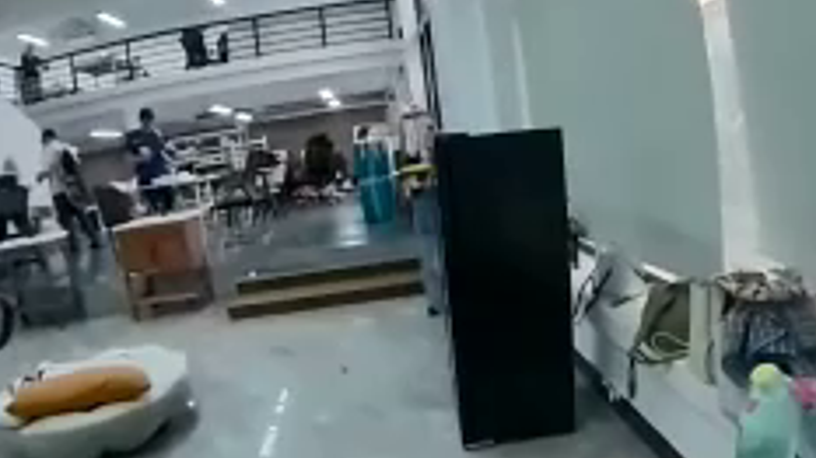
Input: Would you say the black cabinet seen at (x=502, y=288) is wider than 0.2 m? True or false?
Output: true
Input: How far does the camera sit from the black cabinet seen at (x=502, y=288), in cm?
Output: 164.1 cm
